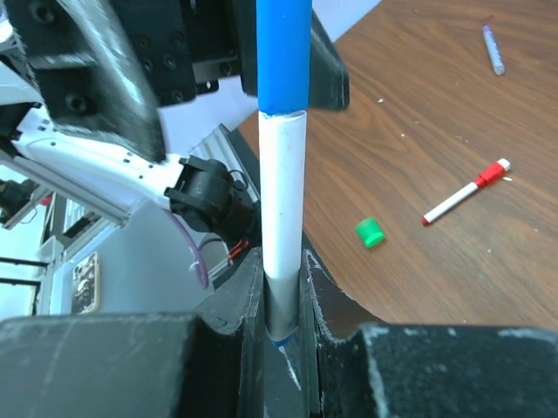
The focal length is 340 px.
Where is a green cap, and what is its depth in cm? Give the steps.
Pixel: (369, 230)
Edge pixels: (362, 221), (377, 243)
Apparent span = sqrt((377 - 362)**2 + (243 - 221)**2) = 27 px
Real span ~ 3.2 cm
Distance = focal length * real span / apparent span = 340 * 3.2 / 27 = 40.3 cm
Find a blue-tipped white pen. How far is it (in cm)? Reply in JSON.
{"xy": [497, 61], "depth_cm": 44.8}
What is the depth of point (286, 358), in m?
0.41
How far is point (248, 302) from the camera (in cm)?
8.7
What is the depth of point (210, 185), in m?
0.45
